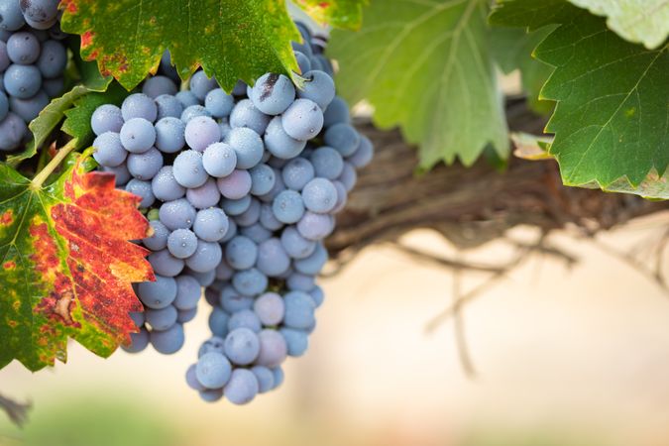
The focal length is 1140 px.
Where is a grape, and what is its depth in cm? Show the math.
Location: (273, 93)
Edge pixels: (251, 99), (294, 87)
Span in pixels = sqrt((294 - 251)**2 + (99 - 87)**2) = 45 px
Actual span ~ 1.6 cm
Distance = focal length * actual span / span in pixels = 1140 * 1.6 / 45 = 40.5 cm
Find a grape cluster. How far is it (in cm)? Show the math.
Location: (234, 210)
Edge pixels: (228, 397), (240, 82)
Span in pixels = sqrt((240 - 228)**2 + (397 - 82)**2) = 315 px
Actual span ~ 11.6 cm
Distance = focal length * actual span / span in pixels = 1140 * 11.6 / 315 = 42.0 cm
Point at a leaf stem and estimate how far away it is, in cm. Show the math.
Location: (53, 165)
Edge pixels: (32, 187), (76, 139)
Span in pixels = sqrt((76 - 32)**2 + (187 - 139)**2) = 65 px
Actual span ~ 2.3 cm
Distance = focal length * actual span / span in pixels = 1140 * 2.3 / 65 = 40.3 cm
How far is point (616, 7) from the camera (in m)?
0.362
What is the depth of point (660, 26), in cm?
35.7
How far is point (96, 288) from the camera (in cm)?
39.4
